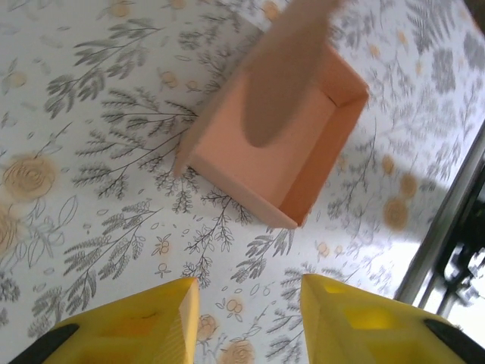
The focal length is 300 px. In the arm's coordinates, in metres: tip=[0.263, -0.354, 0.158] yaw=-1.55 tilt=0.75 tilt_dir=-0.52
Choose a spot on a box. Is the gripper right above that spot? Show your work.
Box: at (303, 159)
Spot straight below the gripper: (168, 258)
Offset right in the image ≈ 0.121 m
Offset up in the image ≈ 0.085 m
Image right, in the arm's axes = (cos(yaw), sin(yaw)) = (cos(-1.55), sin(-1.55)) = (0.021, -1.000)
Image up, in the arm's axes = (-sin(yaw), cos(yaw)) = (1.000, 0.021)
Move = offset right × image right + offset up × image up = 0.121 × (0.021, -1.000) + 0.085 × (1.000, 0.021) = (0.088, -0.119) m
Goal = tip + move = (0.263, -0.354) + (0.088, -0.119) = (0.351, -0.473) m
Length of the move = √(0.088² + (-0.119)²) = 0.148 m
Lined up (within 0.02 m)? 0.148 ≥ 0.02, so no
